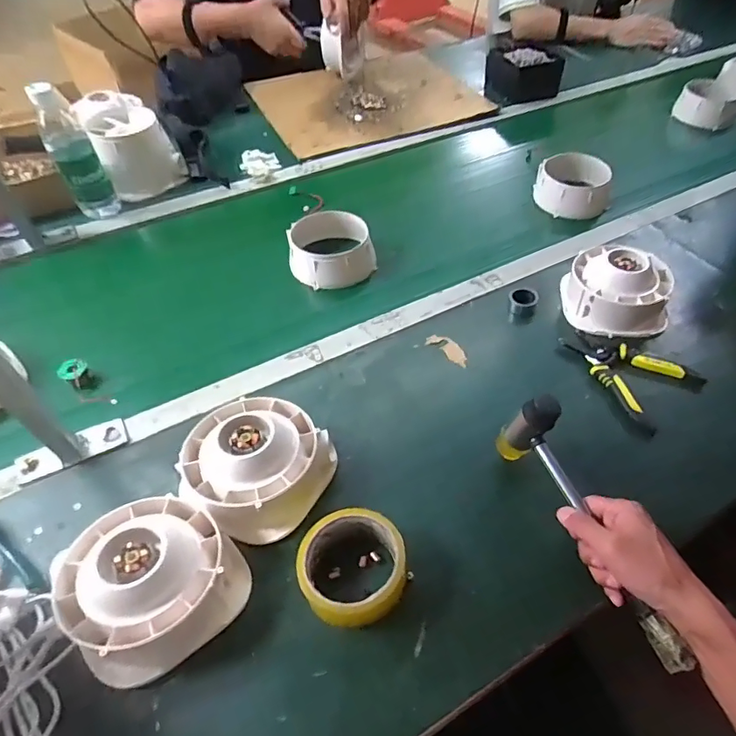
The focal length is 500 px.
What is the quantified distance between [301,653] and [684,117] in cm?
112.7

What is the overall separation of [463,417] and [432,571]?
0.187 m

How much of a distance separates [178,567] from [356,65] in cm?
114.2

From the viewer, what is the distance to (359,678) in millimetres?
396

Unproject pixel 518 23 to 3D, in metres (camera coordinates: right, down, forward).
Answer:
(0.374, -0.835, 1.263)

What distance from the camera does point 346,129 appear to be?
1031 millimetres

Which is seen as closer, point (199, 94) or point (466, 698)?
point (466, 698)

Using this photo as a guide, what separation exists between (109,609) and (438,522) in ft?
0.927

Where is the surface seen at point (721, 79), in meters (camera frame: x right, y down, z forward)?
(0.738, -0.597, 1.020)

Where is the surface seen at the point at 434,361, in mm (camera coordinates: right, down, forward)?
(86, -6, 627)

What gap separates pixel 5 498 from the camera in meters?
0.539

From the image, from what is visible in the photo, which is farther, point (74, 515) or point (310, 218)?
point (310, 218)

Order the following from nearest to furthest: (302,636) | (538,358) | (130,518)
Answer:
(302,636) < (130,518) < (538,358)

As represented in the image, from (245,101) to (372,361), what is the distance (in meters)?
0.791

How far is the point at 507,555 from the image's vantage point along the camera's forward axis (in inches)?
17.53

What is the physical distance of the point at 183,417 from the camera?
0.602m

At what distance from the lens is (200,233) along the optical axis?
1.009m

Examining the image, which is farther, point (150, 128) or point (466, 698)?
point (150, 128)

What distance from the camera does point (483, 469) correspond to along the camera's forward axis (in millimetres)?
521

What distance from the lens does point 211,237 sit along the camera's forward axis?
3.320ft

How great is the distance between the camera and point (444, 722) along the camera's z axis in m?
0.369

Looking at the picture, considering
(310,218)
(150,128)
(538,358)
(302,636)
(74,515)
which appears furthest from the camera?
(150,128)

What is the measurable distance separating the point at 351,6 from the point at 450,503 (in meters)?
1.047
